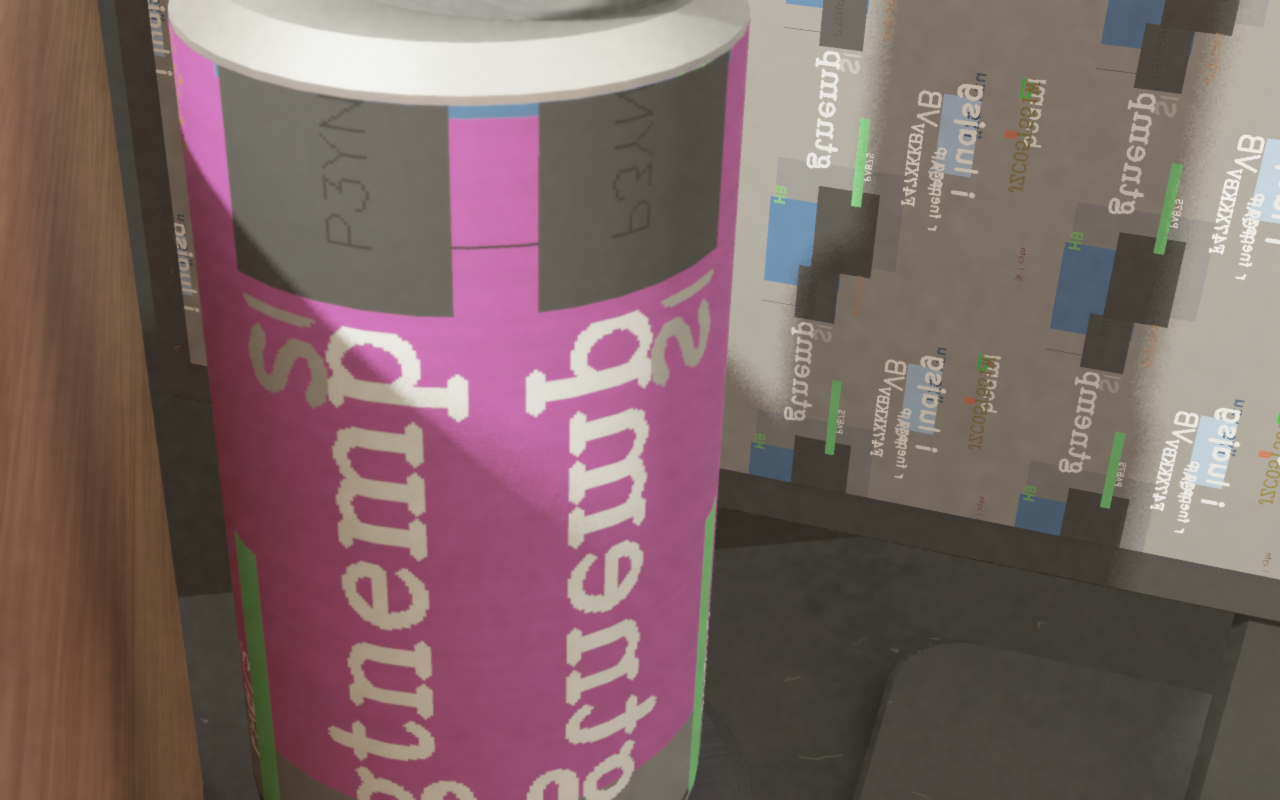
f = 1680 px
Depth of the surface at (897, 668) minus depth of the surface at (309, 272)? Measure in metres. 0.309 meters, approximately.
Depth of the surface at (1114, 626) minus depth of the surface at (802, 364)? Measure in metres. 0.154 meters, approximately.
Depth of the surface at (1153, 449) minus depth of the surface at (566, 693)? Measure in metres. 0.144 meters, approximately.
Could you estimate how far the surface at (878, 787) is from the camera? Measure in metres. Its depth is about 0.443 meters.
Estimate the distance that separates the surface at (897, 668) and the surface at (878, 787). Measure in metres. Best guess: 0.051 meters.
